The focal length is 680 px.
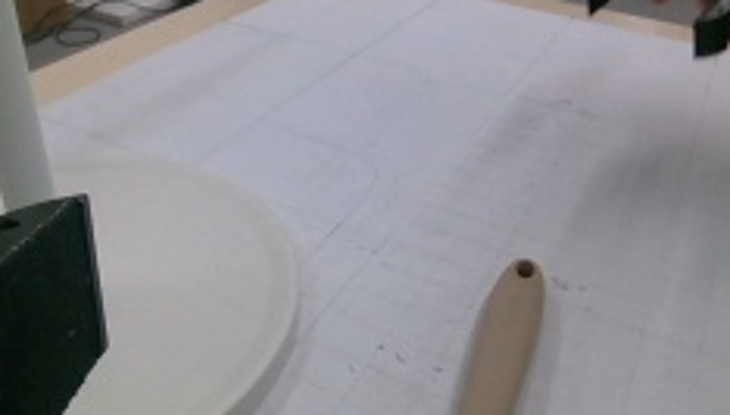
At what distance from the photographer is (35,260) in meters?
0.07

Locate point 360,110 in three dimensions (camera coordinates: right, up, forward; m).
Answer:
(-0.003, 0.066, 0.458)

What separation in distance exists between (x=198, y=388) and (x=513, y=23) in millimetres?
480

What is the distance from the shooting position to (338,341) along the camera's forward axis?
285mm

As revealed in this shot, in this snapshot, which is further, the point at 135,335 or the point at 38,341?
the point at 135,335

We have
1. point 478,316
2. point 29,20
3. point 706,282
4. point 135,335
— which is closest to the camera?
point 135,335

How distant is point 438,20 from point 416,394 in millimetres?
426

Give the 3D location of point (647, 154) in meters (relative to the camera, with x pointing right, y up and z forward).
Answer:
(0.178, 0.034, 0.428)

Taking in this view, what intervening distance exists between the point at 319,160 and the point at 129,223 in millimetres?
121

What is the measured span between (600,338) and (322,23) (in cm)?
39.4

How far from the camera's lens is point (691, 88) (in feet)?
1.70

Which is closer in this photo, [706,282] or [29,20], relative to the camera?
[706,282]

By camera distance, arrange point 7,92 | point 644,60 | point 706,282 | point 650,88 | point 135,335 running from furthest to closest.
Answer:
point 644,60, point 650,88, point 706,282, point 135,335, point 7,92

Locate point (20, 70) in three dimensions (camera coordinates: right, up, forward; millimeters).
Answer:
(-119, 48, 231)

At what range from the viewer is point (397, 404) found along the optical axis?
26.0 cm

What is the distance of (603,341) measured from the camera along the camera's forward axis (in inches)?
11.54

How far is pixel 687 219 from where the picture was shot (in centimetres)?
37.3

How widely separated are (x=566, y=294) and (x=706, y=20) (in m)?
0.14

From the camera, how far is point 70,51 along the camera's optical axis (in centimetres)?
202.7

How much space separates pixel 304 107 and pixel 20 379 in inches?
15.53

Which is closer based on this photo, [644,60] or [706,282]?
[706,282]

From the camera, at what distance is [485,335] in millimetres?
280

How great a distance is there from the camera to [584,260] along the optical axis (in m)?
0.34
